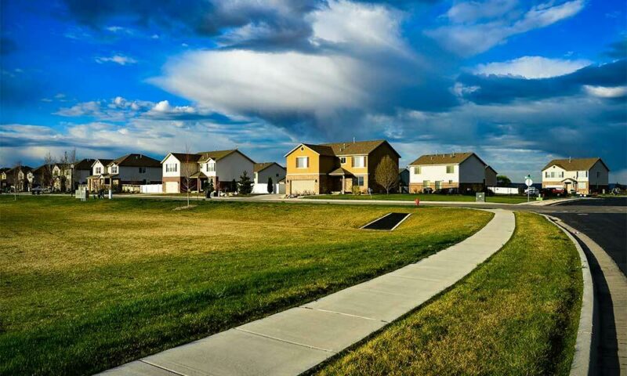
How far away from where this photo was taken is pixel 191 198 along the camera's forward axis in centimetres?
6372

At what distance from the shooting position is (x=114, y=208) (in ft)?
170

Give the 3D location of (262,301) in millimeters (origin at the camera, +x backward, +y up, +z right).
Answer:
(-7609, -1892, -845)

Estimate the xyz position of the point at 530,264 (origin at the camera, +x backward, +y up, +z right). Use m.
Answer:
(-10.87, -1.82, 5.17)

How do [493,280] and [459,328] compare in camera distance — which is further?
[493,280]

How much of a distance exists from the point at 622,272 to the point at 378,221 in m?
20.2

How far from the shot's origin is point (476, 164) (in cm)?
7956

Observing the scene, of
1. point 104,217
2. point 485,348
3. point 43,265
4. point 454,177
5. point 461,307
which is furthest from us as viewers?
point 454,177

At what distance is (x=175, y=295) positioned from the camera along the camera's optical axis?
8086 millimetres

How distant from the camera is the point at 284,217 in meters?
37.7

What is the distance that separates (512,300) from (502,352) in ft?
8.16

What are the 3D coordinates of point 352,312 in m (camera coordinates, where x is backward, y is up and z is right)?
(-7.13, -1.94, 0.61)

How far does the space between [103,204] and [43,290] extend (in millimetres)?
49781

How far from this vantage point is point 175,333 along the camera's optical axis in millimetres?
6047

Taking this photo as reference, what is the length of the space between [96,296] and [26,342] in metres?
3.30

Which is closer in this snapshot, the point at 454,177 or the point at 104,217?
the point at 104,217

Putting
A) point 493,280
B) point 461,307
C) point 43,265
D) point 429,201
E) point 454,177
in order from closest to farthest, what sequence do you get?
point 461,307 < point 493,280 < point 43,265 < point 429,201 < point 454,177

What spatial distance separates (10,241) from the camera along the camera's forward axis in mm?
21734

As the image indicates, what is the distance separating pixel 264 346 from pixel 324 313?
163cm

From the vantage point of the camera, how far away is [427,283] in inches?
360

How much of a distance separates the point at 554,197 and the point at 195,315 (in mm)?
65941

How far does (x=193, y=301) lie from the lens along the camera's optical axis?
7641 mm

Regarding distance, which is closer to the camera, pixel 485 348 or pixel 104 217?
pixel 485 348
